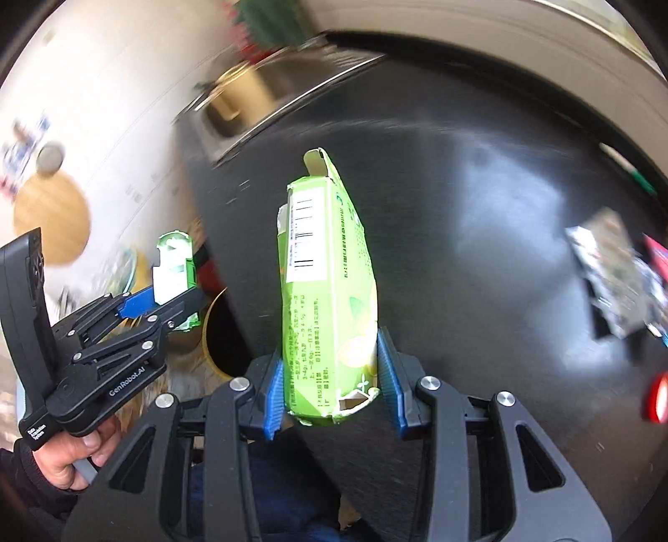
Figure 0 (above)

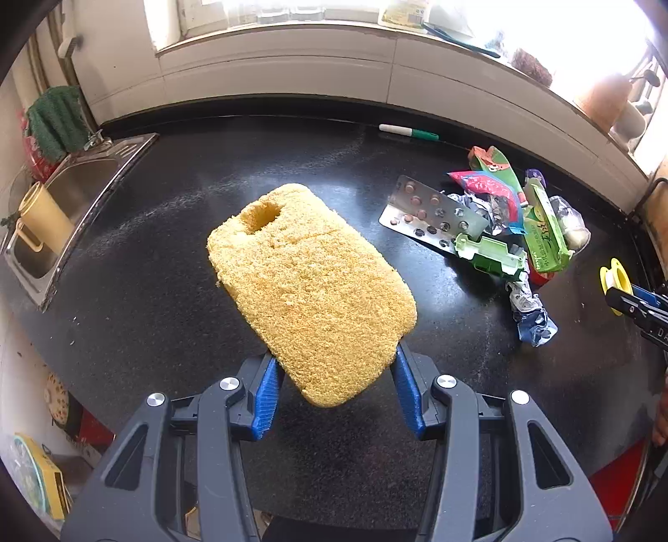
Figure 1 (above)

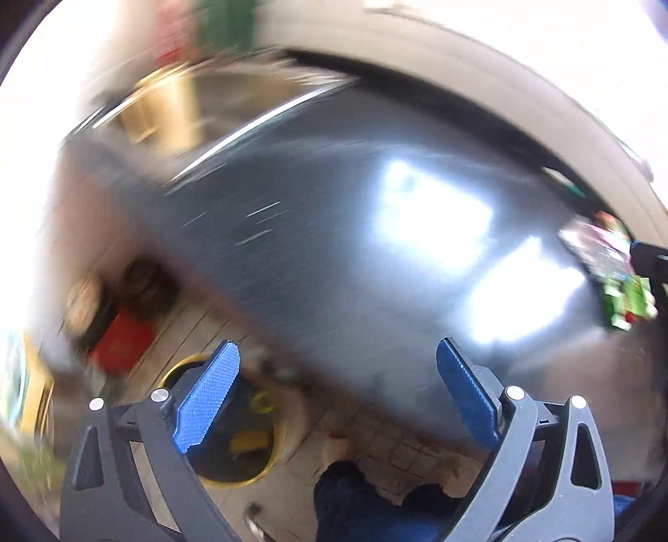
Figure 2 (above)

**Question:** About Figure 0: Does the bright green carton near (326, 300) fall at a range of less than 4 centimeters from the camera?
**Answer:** No.

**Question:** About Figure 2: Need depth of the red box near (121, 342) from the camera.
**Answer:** It's about 66.9 centimeters away.

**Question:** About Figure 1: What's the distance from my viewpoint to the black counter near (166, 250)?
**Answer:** The depth is 24.3 centimeters.

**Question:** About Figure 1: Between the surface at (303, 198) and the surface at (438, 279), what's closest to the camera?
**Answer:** The surface at (303, 198) is nearer the lens.

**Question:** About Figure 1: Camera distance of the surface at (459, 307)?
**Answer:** Estimated at 22.4 centimeters.

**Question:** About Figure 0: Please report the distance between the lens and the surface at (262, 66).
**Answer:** Approximately 60.7 centimeters.

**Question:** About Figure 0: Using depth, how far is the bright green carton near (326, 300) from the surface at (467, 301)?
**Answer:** roughly 13.6 centimeters

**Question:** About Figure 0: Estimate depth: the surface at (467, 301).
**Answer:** 18.3 centimeters, roughly.

